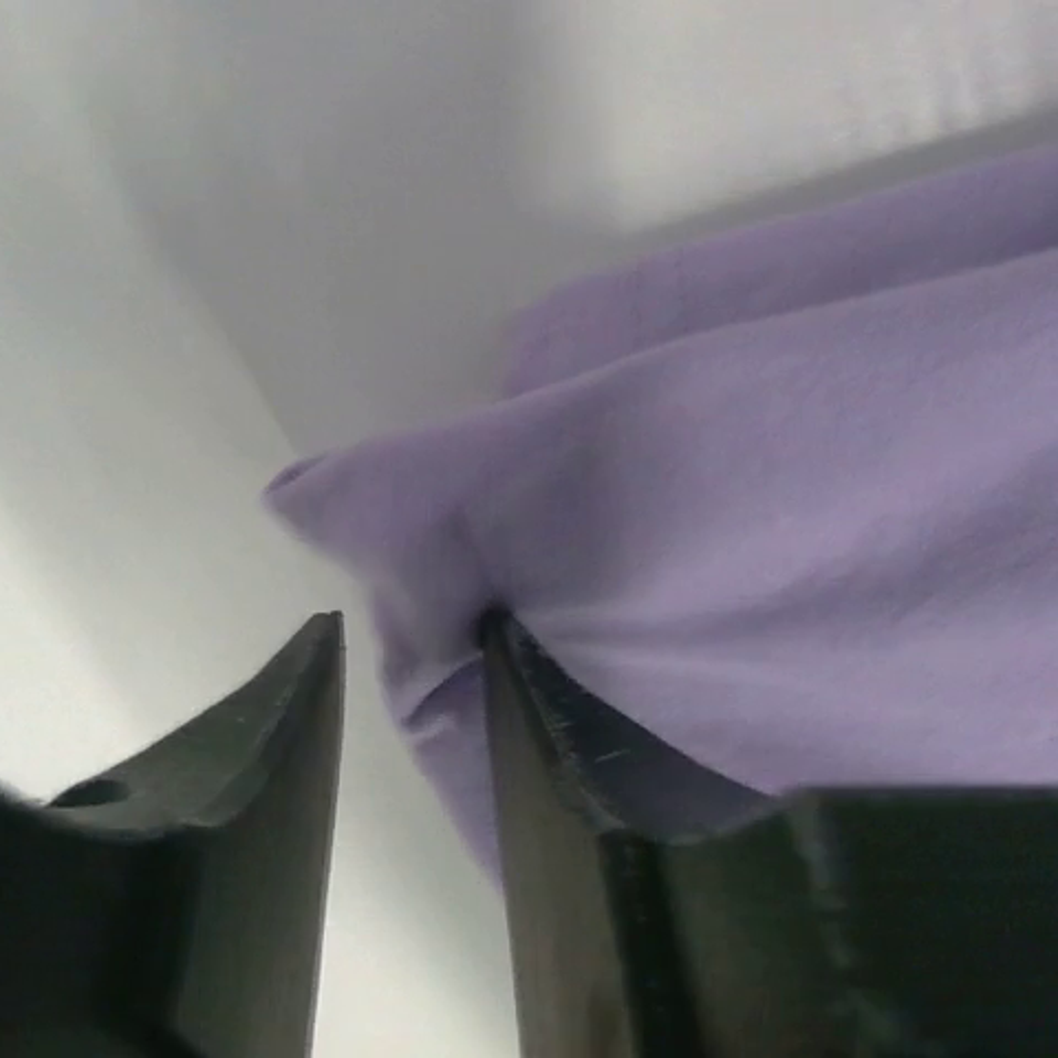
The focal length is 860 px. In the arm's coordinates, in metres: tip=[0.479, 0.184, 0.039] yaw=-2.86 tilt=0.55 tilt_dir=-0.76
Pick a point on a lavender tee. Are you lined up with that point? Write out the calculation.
Lavender tee: at (807, 552)
Going straight down, the gripper lands at: (419, 597)
Error right in the picture ≈ 0.064 m
Error up in the picture ≈ 0.014 m
Picture right, in the arm's axes = (cos(yaw), sin(yaw)) = (cos(-2.86), sin(-2.86)) = (-0.961, -0.278)
Picture up, in the arm's axes = (-sin(yaw), cos(yaw)) = (0.278, -0.961)
Move = error right × picture right + error up × picture up = 0.064 × (-0.961, -0.278) + 0.014 × (0.278, -0.961) = (-0.058, -0.031) m
Target = tip + move = (0.479, 0.184) + (-0.058, -0.031) = (0.421, 0.153) m
Length of the move = √((-0.058)² + (-0.031)²) = 0.066 m
Lined up (within 0.02 m)? 0.066 ≥ 0.02, so no
